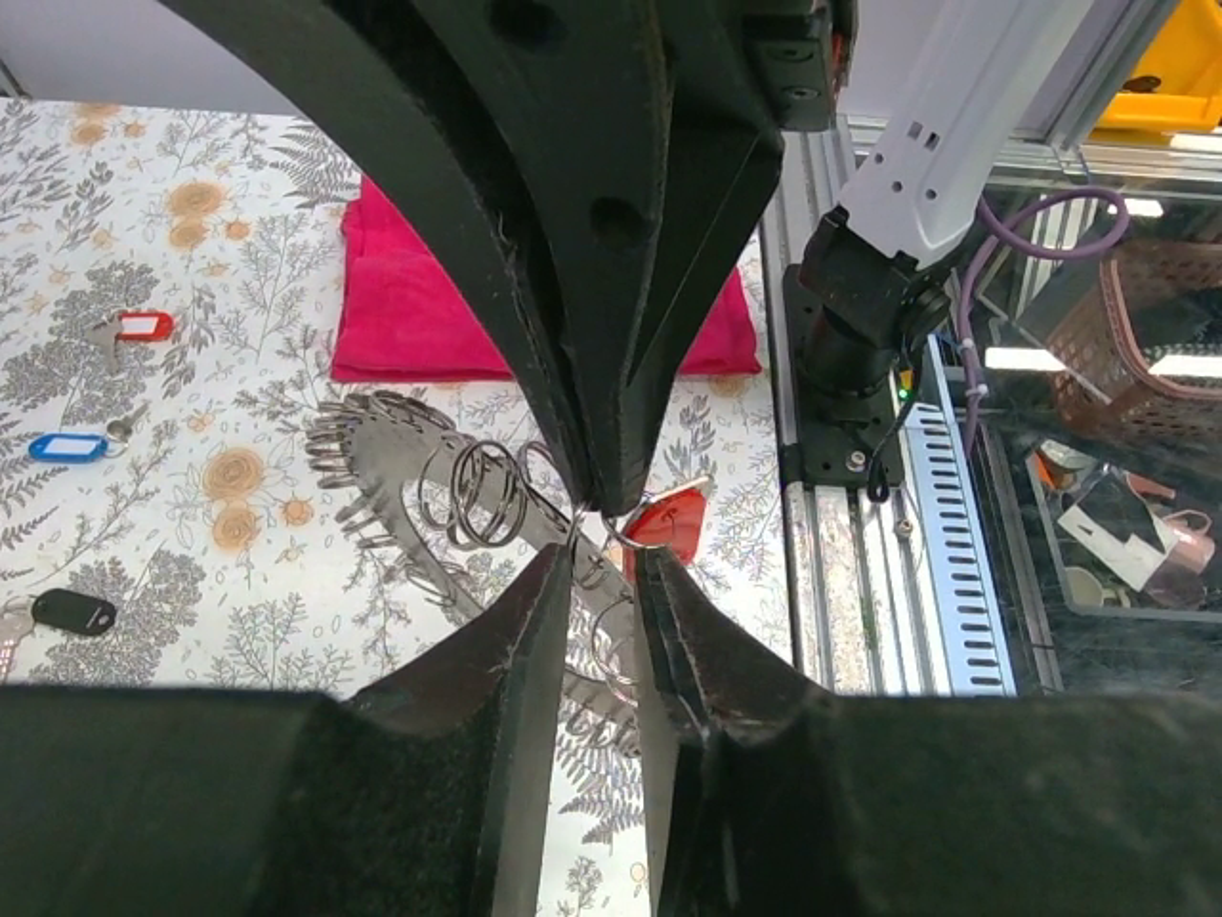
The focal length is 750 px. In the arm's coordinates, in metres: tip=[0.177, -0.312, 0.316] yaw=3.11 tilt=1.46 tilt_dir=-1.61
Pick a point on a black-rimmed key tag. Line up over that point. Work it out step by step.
Black-rimmed key tag: at (73, 612)
Where the gripper would land: (597, 561)
Offset right in the image ≈ -0.304 m
Offset up in the image ≈ 0.104 m (measured in the arm's xy plane; from this camera angle, the point appears below the landing spot)
Image right, in the arm's axes = (cos(yaw), sin(yaw)) = (cos(3.11), sin(3.11)) = (-1.000, 0.032)
Image up, in the arm's axes = (-sin(yaw), cos(yaw)) = (-0.032, -1.000)
Move = offset right × image right + offset up × image up = -0.304 × (-1.000, 0.032) + 0.104 × (-0.032, -1.000) = (0.301, -0.114) m
Target = tip + move = (0.177, -0.312) + (0.301, -0.114) = (0.478, -0.426) m
Distance to move = √(0.301² + (-0.114)²) = 0.322 m
Lined up to begin with (within 0.02 m)? 0.322 ≥ 0.02, so no
